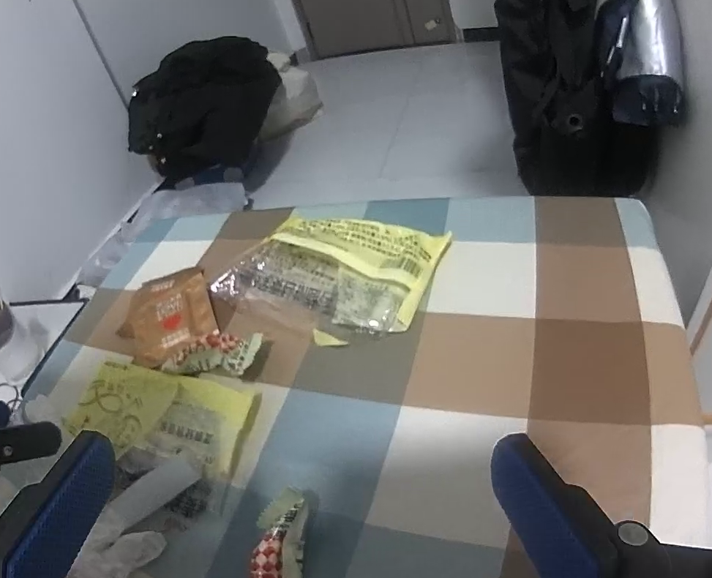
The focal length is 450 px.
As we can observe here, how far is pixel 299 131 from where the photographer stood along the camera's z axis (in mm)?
1631

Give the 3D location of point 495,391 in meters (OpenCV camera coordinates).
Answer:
(0.071, 0.051, 0.216)

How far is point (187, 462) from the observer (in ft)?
0.71

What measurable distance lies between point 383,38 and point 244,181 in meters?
1.48

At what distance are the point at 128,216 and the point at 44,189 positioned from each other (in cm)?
32.9

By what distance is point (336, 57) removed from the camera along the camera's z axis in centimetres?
236.2

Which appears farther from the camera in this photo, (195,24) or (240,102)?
(195,24)

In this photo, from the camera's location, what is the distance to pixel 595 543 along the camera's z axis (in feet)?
0.21

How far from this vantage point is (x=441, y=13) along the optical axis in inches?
82.35

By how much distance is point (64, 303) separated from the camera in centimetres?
81.8

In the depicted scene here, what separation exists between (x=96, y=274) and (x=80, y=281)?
5.3 centimetres

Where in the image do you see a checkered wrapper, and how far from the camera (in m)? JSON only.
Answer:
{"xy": [276, 577], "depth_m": 0.159}

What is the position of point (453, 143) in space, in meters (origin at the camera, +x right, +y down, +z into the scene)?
(0.303, -0.441, 1.307)

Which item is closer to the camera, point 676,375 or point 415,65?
point 676,375

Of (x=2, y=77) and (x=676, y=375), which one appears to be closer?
(x=676, y=375)

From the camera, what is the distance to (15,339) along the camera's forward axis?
28.69 inches

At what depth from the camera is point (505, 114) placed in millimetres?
1393

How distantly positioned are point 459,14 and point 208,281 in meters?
2.38
